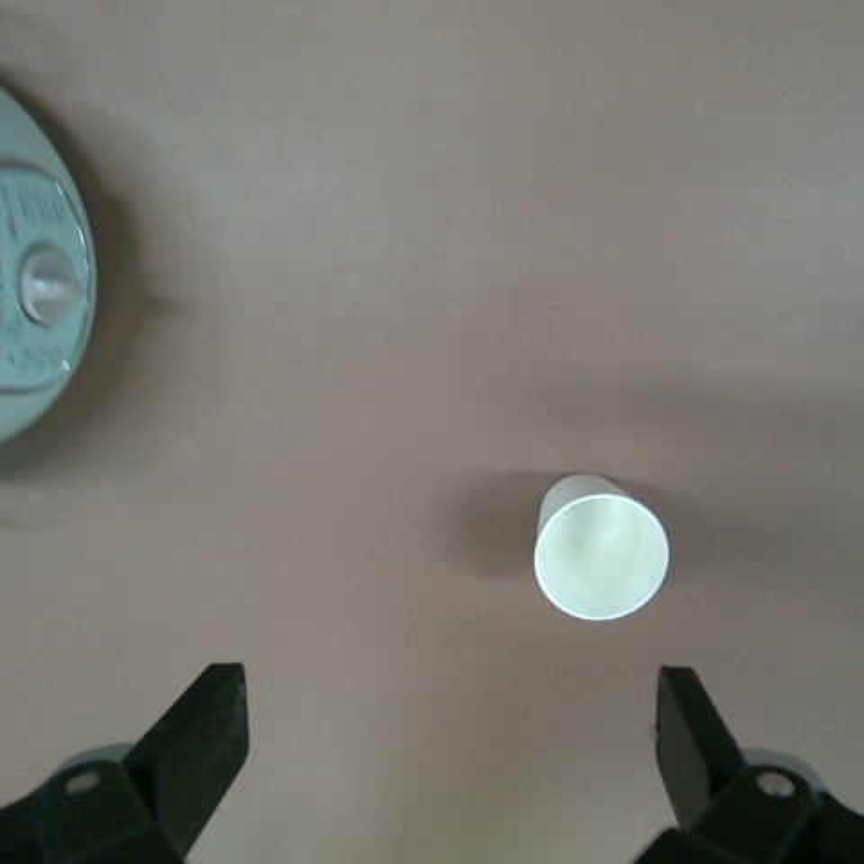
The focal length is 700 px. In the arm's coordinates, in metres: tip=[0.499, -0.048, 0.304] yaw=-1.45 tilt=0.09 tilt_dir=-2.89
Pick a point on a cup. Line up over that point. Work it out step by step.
Cup: pixel (623, 566)
Going straight down, the gripper lands at: (474, 449)
Gap right in the image ≈ 0.087 m
Gap up in the image ≈ -0.057 m
Image right, in the arm's axes = (cos(yaw), sin(yaw)) = (cos(-1.45), sin(-1.45)) = (0.121, -0.993)
Image up, in the arm's axes = (-sin(yaw), cos(yaw)) = (0.993, 0.121)
Move = gap right × image right + gap up × image up = 0.087 × (0.121, -0.993) + (-0.057) × (0.993, 0.121) = (-0.046, -0.093) m
New position = tip + move = (0.499, -0.048) + (-0.046, -0.093) = (0.453, -0.141) m
Distance to move = √((-0.046)² + (-0.093)²) = 0.104 m
Already lined up (within 0.02 m)? 0.104 ≥ 0.02, so no
